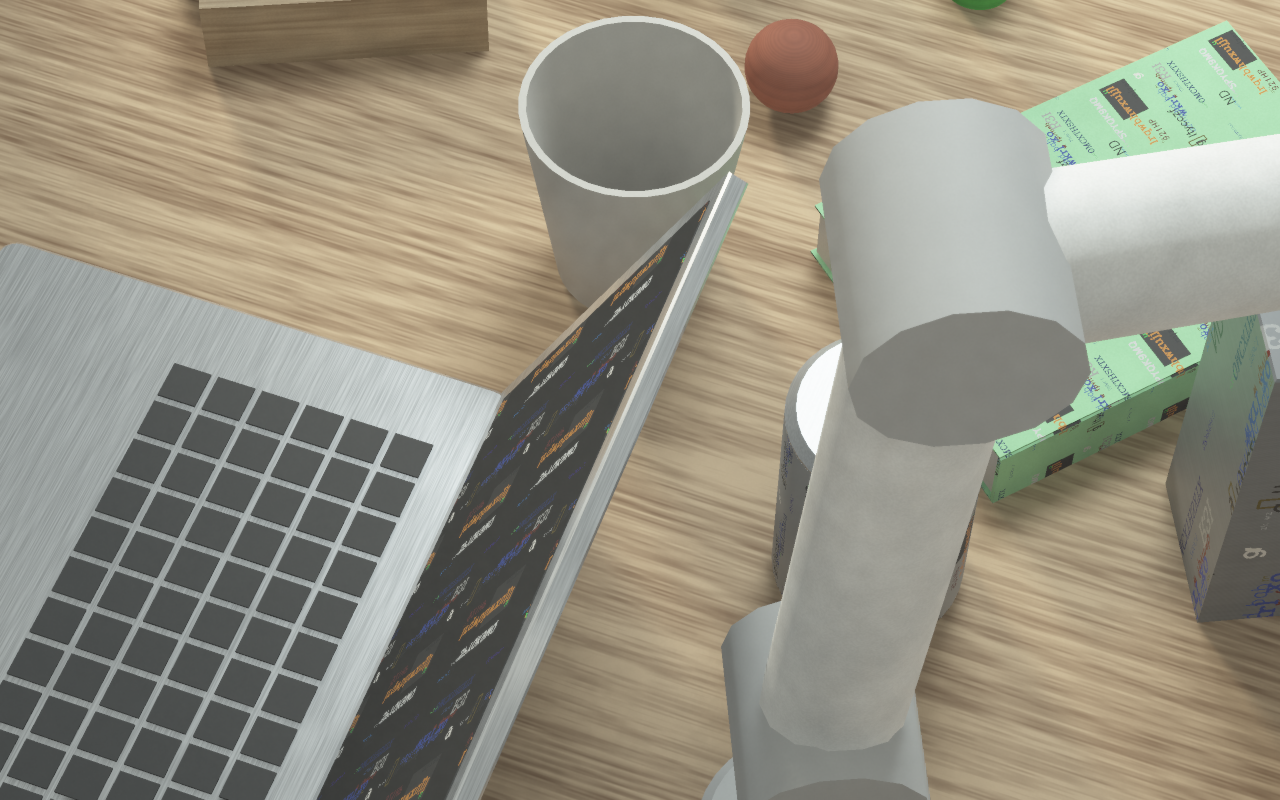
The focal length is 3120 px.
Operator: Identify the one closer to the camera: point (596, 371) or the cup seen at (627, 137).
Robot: point (596, 371)
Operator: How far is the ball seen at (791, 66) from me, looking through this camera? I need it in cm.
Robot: 129.8 cm
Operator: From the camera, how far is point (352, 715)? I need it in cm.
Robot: 115.4 cm
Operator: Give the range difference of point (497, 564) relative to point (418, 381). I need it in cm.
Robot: -17.7 cm
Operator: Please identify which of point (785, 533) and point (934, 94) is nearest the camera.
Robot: point (785, 533)
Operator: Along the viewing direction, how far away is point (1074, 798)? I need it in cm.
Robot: 115.3 cm
